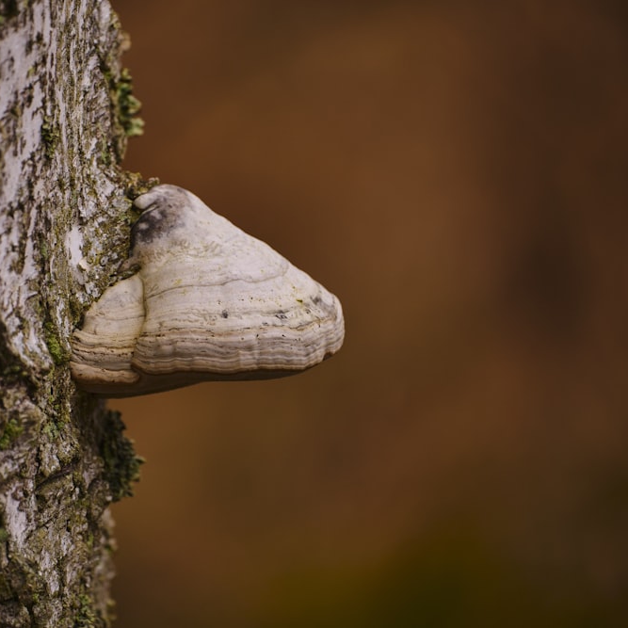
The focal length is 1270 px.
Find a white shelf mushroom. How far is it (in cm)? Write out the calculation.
Location: (201, 308)
Opposite edges: (85, 317), (335, 297)
Apparent size = sqrt((335 - 85)^2 + (317 - 297)^2) = 251 px
Real size ≈ 11.0 cm
Distance = focal length * real size / apparent size = 1270 * 11.0 / 251 = 55.7 cm
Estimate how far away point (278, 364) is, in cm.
54.7
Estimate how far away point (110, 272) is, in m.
0.578
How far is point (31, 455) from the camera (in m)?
0.539
